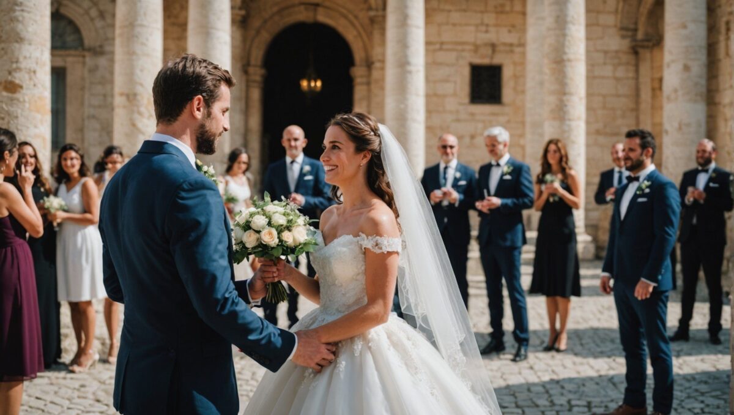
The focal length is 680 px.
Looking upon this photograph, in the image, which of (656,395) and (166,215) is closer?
(166,215)

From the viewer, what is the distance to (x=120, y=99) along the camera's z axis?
11133mm

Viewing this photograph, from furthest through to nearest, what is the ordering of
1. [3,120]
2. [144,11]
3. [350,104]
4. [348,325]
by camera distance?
1. [350,104]
2. [144,11]
3. [3,120]
4. [348,325]

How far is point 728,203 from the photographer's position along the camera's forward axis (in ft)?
29.2

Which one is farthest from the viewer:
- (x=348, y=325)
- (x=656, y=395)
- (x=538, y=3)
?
(x=538, y=3)

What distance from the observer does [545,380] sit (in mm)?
6766

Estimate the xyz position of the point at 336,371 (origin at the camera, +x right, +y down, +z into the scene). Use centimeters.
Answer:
(-14, 77, 317)

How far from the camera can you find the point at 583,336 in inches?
344

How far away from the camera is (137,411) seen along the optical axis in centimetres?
269

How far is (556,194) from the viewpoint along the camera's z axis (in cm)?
804

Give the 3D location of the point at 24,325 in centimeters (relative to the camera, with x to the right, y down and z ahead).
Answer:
(-251, 86, 495)

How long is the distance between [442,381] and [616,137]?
16.7m

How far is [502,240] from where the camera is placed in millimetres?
7879

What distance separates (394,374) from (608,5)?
57.0 ft

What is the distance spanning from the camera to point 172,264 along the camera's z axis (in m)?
2.69

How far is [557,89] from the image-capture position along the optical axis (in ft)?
46.2

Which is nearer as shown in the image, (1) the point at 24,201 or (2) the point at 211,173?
(2) the point at 211,173

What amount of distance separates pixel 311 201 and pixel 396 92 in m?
6.14

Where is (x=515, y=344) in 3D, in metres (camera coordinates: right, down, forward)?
(1.83, 1.69, 8.34)

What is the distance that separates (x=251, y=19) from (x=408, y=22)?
5.99 meters

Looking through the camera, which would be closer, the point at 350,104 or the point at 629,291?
the point at 629,291

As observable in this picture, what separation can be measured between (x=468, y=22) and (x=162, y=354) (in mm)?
16963

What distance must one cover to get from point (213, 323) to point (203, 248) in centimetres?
30
